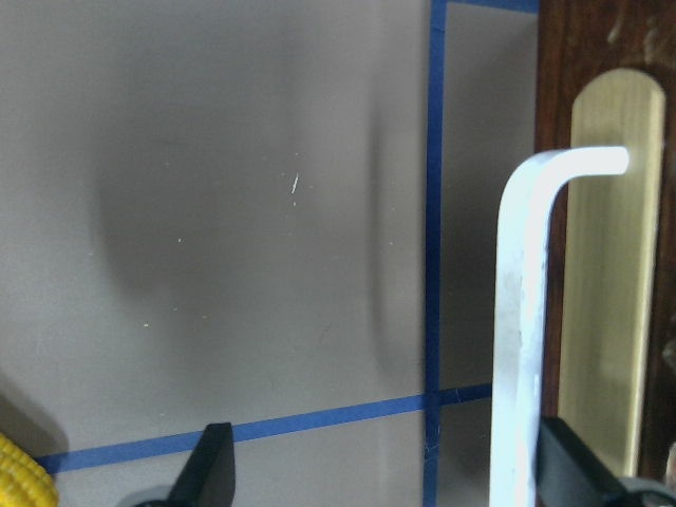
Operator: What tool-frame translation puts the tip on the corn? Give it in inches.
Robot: 5.7 inches to the left, 1.8 inches down, 1.6 inches forward
